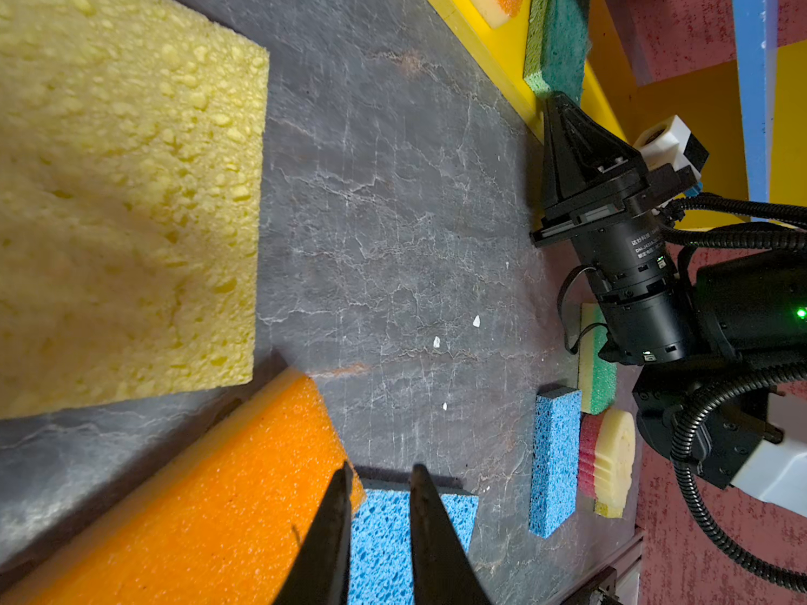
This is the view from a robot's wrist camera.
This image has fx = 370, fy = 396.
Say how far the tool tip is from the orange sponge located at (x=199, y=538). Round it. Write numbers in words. Eight centimetres
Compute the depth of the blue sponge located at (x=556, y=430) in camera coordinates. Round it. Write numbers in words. Thirty-four centimetres
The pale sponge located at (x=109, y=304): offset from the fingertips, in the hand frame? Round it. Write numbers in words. Left by eight centimetres; up by three centimetres; forward by three centimetres
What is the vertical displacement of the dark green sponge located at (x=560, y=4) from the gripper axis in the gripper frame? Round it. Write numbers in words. Up by fourteen centimetres
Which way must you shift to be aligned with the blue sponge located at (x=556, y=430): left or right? Right
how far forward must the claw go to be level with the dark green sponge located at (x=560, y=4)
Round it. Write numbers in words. Twenty-eight centimetres
